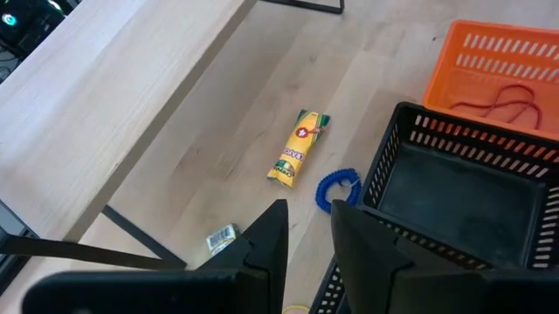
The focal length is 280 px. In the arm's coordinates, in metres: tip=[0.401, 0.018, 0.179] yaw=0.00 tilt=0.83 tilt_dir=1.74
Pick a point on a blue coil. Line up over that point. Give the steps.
Blue coil: pixel (346, 174)
Spot straight below the gripper: (329, 264)
Offset right in the picture ≈ 0.025 m
Offset up in the picture ≈ 0.088 m
Picture right, in the arm's axes = (cos(yaw), sin(yaw)) = (cos(0.00), sin(0.00)) = (1.000, 0.000)
Picture up, in the arm's axes = (-sin(yaw), cos(yaw)) = (0.000, 1.000)
Move = offset right * picture right + offset up * picture up = 0.025 * (1.000, 0.000) + 0.088 * (0.000, 1.000) = (0.025, 0.088) m
New position = tip + move = (0.401, 0.018) + (0.025, 0.088) = (0.426, 0.106) m
Distance to move = sqrt(0.025^2 + 0.088^2) = 0.091 m
Already lined up (within 0.02 m)? 0.091 >= 0.02, so no
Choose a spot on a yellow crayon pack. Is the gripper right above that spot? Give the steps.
Yellow crayon pack: pixel (313, 121)
Spot straight below the gripper: (329, 264)
Offset right in the picture ≈ -0.005 m
Offset up in the picture ≈ 0.151 m
Picture right, in the arm's axes = (cos(yaw), sin(yaw)) = (cos(0.00), sin(0.00)) = (1.000, 0.000)
Picture up, in the arm's axes = (-sin(yaw), cos(yaw)) = (0.000, 1.000)
Move = offset right * picture right + offset up * picture up = -0.005 * (1.000, 0.000) + 0.151 * (0.000, 1.000) = (-0.005, 0.151) m
New position = tip + move = (0.401, 0.018) + (-0.005, 0.151) = (0.396, 0.169) m
Distance to move = sqrt((-0.005)^2 + 0.151^2) = 0.151 m
Lined up (within 0.02 m)? 0.151 >= 0.02, so no
